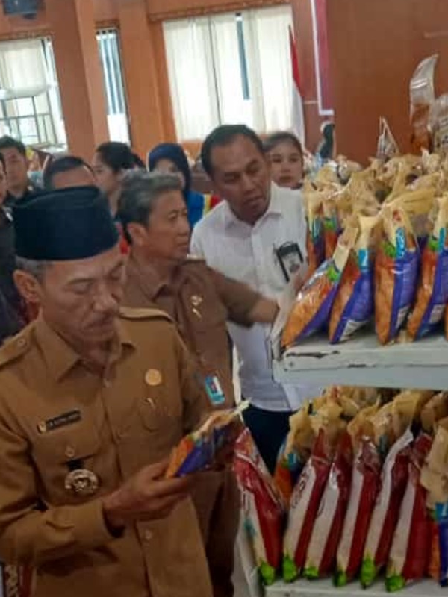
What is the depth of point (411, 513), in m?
1.72
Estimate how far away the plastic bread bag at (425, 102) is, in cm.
207.2
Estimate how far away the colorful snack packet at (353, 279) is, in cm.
153.7
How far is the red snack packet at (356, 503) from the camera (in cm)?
174.2
